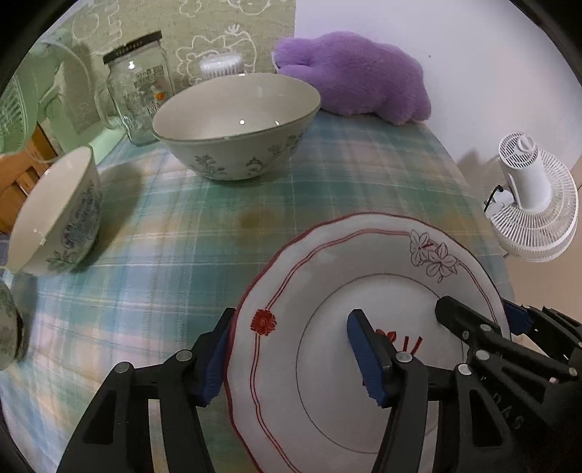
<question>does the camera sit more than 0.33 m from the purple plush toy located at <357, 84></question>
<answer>No</answer>
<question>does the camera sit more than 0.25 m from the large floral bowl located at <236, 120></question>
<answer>No</answer>
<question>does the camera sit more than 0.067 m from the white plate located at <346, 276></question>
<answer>Yes</answer>
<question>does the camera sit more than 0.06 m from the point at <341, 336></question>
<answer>Yes</answer>
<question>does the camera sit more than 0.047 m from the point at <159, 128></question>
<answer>Yes</answer>
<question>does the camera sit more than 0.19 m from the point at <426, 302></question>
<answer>No</answer>
